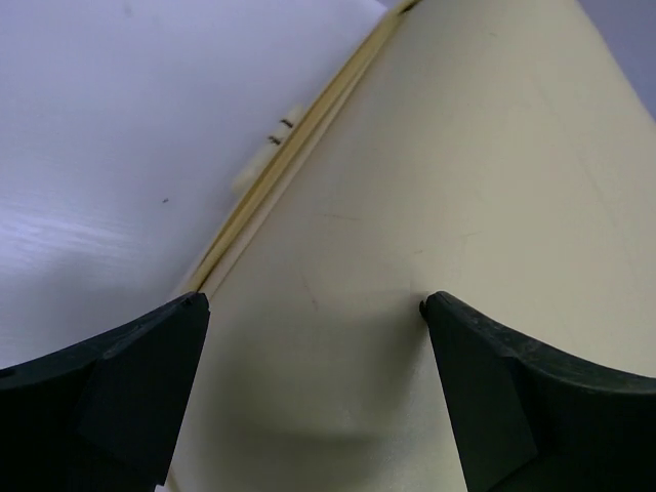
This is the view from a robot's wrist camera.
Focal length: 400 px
Is the smooth shell at (431, 205) less than 0.4 metres from the camera? Write 1 for yes and 0 for no. 1
Is the point at (337, 306) less than 0.09 metres from the camera? Write 1 for yes and 0 for no. 0
Is the point at (561, 364) less than 0.04 metres from the camera? Write 1 for yes and 0 for no. 0
